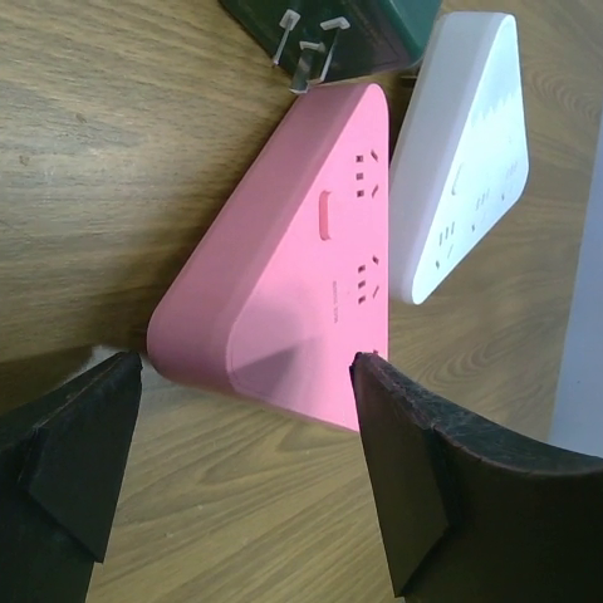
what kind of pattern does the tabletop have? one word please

woodgrain

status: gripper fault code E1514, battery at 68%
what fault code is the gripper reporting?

the gripper is reporting fault code E1514.

The pink block at (x=294, y=289) — depth?

~15.3 cm

Tell me whether the pink block at (x=294, y=289) is left or right of the end effector.

right

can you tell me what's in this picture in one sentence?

two dark gripper fingers are over a wooden surface with a pink triangular power strip, a similar white one beside it, and a dark green object with metal prongs at the top.

